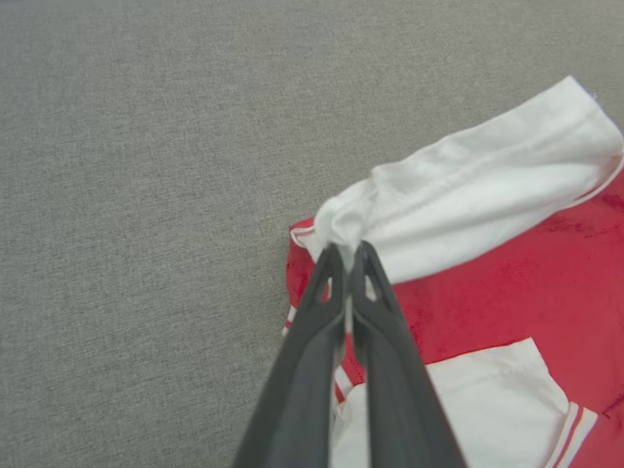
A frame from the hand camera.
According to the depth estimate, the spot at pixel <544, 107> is 13 cm from the camera.
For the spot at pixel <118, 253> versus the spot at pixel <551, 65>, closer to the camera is the spot at pixel <118, 253>.
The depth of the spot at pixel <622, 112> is 30 cm.
